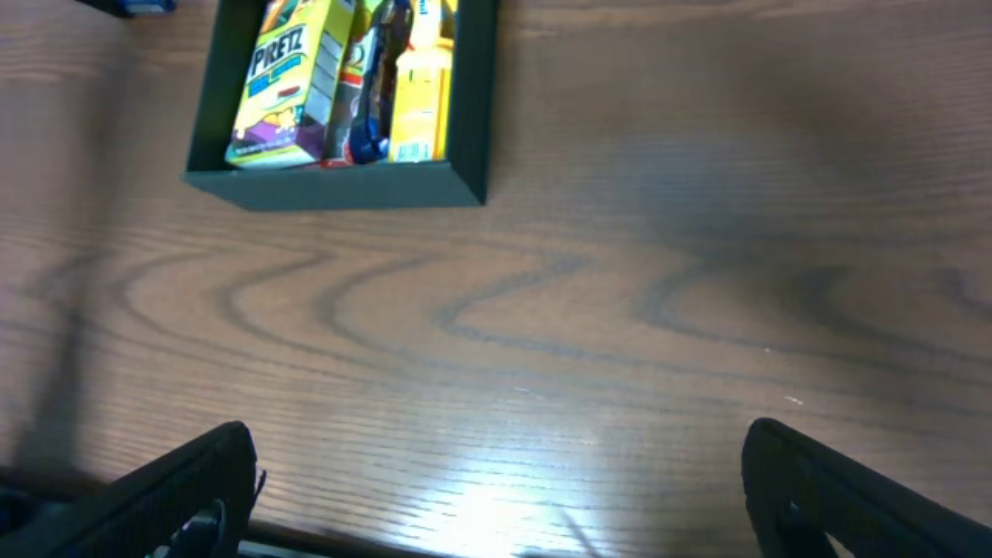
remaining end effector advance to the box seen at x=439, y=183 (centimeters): 26.1
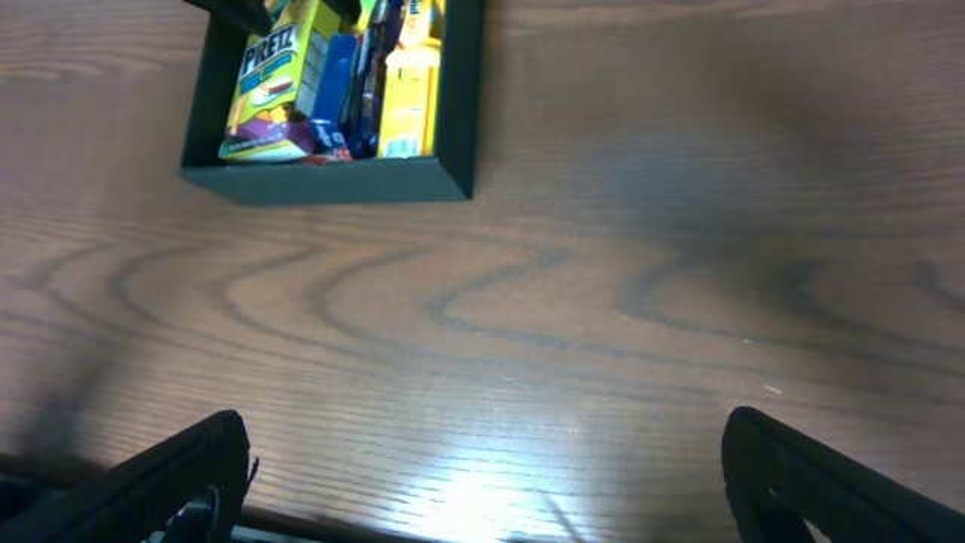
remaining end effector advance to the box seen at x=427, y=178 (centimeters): 26.1
